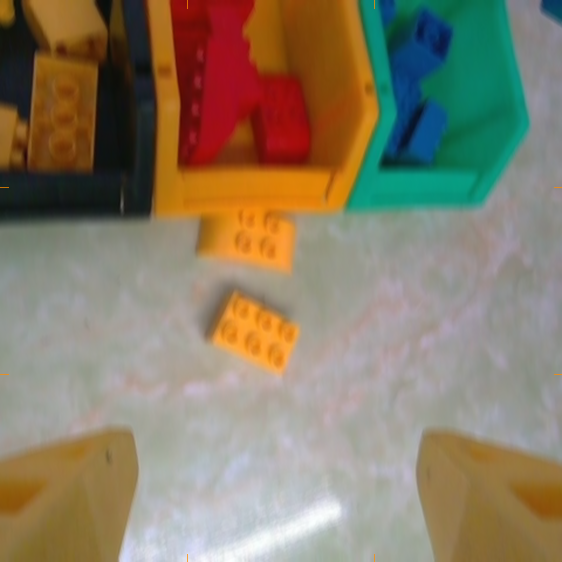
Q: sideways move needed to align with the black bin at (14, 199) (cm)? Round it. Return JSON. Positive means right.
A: {"right_cm": -13}
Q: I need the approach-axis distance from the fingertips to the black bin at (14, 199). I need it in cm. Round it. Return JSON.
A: {"answer_cm": 14}
